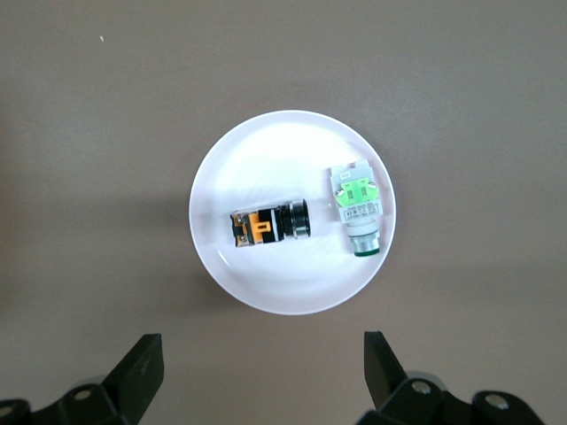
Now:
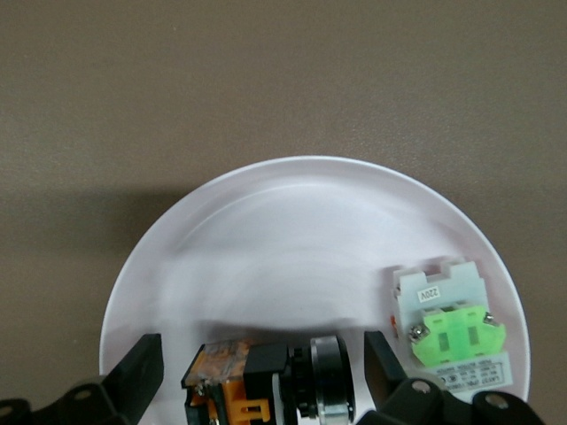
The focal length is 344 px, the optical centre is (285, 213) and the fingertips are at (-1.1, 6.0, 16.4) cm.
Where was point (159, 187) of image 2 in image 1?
[213, 130]
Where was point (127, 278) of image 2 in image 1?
[201, 173]
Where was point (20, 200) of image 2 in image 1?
[143, 140]
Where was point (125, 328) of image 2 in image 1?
[200, 198]
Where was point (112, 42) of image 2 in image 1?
[185, 57]
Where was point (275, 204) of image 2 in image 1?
[271, 136]
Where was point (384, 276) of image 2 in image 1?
[327, 172]
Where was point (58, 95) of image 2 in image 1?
[160, 85]
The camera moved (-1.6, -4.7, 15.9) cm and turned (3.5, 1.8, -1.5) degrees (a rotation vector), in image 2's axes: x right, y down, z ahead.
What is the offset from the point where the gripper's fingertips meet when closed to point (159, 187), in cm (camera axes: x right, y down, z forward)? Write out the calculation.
Match in image 1: (213, 130)
Lens distortion: small
With the camera's turn undone = (213, 130) rotated by (-3.5, -1.8, 1.5) degrees = (205, 149)
Disparity in x = 205 - 159 = 46 px
Pixels from centre = 205 - 285 = -80 px
Depth = (focal length × move right - pixels from centre × move ahead) / disparity = (344 × (-1.6) - (-80) × 15.9) / 46 = (-550.4 - (-1272)) / 46 = 721.6 / 46 = 15.7 cm
Right of the camera = (x - centre x) × depth / focal length = (159 - 285) × 15.7 / 344 = -5.8 cm
Down from the camera = (y - centre y) × depth / focal length = (187 - 213) × 15.7 / 344 = -1.2 cm
Offset = (right, down, depth) - fingertips = (-5.8, -1.2, 15.7) - (-1.1, 6.0, 16.4) = (-4.7, -7.2, -0.7) cm
Between the fingers? no
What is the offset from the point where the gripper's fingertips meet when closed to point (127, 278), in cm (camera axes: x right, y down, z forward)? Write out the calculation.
Match in image 1: (201, 173)
Lens distortion: small
With the camera's turn undone = (201, 173) rotated by (-3.5, -1.8, 1.5) degrees = (191, 192)
Disparity in y = 192 - 278 = -86 px
Pixels from centre = 192 - 213 = -21 px
Depth = (focal length × move down - pixels from centre × move ahead) / disparity = (344 × (-4.7) - (-21) × 15.9) / (-86) = (-1616.8 - (-333.9)) / (-86) = -1282.9 / (-86) = 14.9 cm
Right of the camera = (x - centre x) × depth / focal length = (127 - 285) × 14.9 / 344 = -6.8 cm
Down from the camera = (y - centre y) × depth / focal length = (278 - 213) × 14.9 / 344 = 2.8 cm
Offset = (right, down, depth) - fingertips = (-6.8, 2.8, 14.9) - (-1.1, 6.0, 16.4) = (-5.7, -3.2, -1.5) cm
Between the fingers? no
